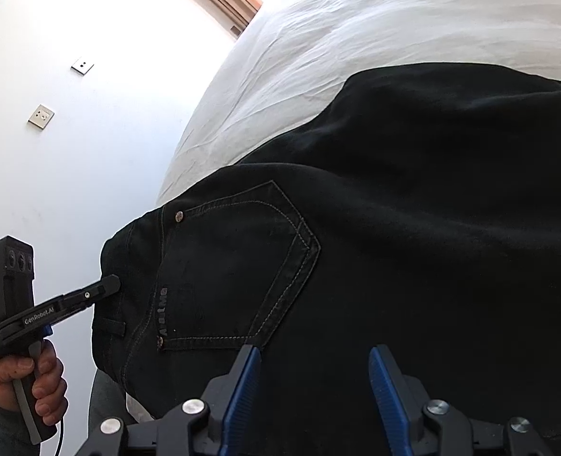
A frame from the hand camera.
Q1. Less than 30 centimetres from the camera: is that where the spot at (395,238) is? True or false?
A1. True.

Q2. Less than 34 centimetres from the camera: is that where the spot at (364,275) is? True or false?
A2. True.

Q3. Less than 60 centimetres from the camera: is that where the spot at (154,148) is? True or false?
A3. False.

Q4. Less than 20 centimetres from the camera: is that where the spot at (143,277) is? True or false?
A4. False.

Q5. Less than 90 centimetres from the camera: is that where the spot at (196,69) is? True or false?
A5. False.

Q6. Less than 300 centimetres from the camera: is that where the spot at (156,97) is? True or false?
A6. True.

